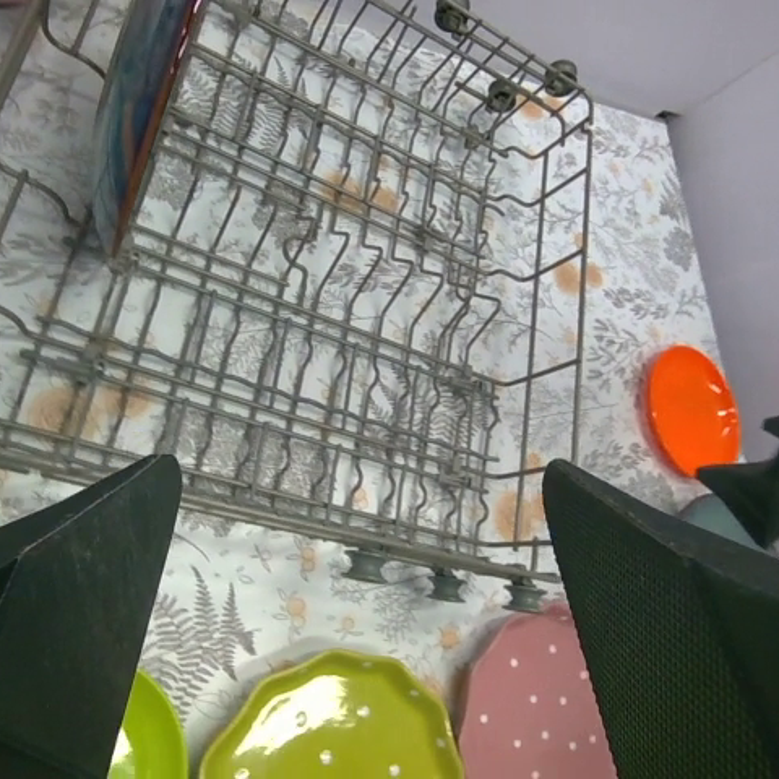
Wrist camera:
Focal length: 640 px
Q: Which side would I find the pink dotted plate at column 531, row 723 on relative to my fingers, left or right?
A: Right
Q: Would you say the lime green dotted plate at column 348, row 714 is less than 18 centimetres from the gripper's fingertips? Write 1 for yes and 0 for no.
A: 0
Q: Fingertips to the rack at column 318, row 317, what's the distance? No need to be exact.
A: Approx. 35 centimetres
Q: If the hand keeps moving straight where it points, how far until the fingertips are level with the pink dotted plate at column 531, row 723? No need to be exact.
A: Approx. 4 centimetres
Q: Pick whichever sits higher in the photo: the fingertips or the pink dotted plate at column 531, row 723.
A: The fingertips
